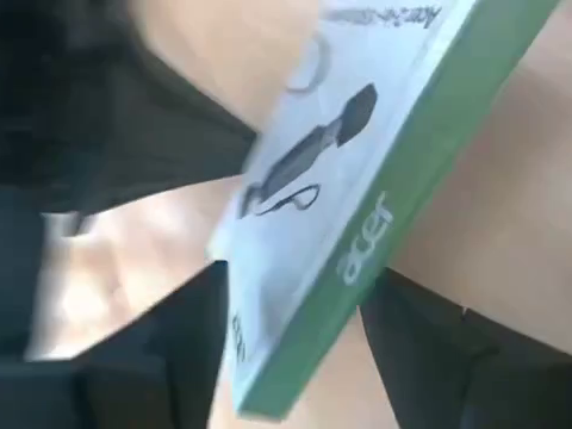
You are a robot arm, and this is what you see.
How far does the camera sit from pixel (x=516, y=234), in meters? The camera is 0.110 m from pixel (x=516, y=234).
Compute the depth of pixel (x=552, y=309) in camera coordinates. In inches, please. It's 4.1 in away.
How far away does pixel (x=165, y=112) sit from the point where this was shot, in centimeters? Depth: 12.7 cm.
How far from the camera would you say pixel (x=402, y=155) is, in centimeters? Roughly 8.0 cm.
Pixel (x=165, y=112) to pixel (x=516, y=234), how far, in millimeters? They're about 112 mm apart.
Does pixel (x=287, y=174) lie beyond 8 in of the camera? no
